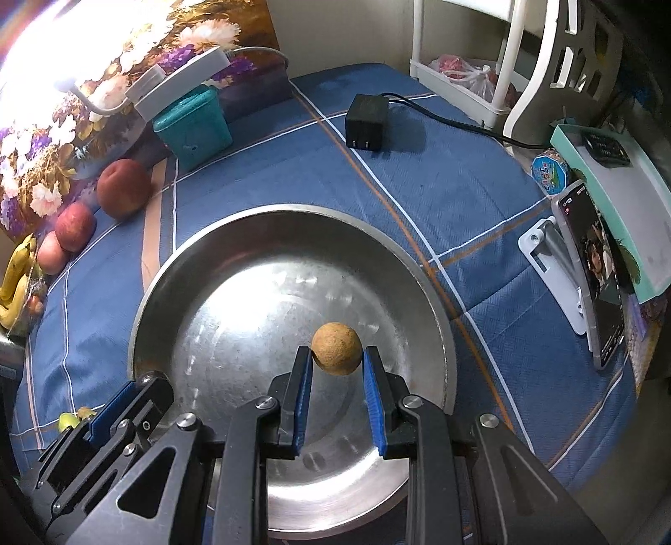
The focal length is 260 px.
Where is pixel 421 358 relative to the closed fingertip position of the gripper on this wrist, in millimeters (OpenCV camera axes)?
(53, 7, 21)

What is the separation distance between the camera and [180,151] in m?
0.226

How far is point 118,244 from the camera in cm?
22.5

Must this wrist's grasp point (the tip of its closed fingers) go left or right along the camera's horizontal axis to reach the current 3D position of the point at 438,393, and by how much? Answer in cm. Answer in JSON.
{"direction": "right", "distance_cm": 5.8}

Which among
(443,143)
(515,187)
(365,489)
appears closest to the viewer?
(365,489)

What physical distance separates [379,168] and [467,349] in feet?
0.582

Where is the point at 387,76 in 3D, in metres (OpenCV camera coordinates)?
(0.087, -0.343, 0.306)

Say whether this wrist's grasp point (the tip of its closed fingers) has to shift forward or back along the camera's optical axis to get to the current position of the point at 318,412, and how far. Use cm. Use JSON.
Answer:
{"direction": "forward", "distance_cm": 2.8}

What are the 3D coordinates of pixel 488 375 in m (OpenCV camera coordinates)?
(0.110, 0.062, 0.152)

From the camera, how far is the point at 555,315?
0.527 ft

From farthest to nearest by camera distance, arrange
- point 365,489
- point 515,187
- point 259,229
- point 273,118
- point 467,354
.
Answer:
1. point 273,118
2. point 515,187
3. point 259,229
4. point 467,354
5. point 365,489

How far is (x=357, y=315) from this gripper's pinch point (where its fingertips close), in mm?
54

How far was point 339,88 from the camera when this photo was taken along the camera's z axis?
11.57 inches

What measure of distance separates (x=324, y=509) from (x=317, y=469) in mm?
30

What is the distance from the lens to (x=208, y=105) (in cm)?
19.9

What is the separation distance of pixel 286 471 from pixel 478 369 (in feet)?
0.499

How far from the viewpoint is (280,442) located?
0.209 ft

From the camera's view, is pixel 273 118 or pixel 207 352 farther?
pixel 273 118

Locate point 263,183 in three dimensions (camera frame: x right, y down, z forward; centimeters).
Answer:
(-6.8, -10.1, 22.8)

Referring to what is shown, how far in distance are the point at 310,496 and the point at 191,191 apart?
0.302 meters

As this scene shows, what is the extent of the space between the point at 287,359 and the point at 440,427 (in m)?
0.127

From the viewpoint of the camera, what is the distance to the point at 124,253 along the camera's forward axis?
0.714 feet

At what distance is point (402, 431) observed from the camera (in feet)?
0.224

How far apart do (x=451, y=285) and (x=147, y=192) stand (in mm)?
343

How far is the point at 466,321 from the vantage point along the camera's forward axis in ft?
0.551

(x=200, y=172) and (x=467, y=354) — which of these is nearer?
(x=467, y=354)

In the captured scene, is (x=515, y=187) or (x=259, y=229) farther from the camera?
(x=515, y=187)
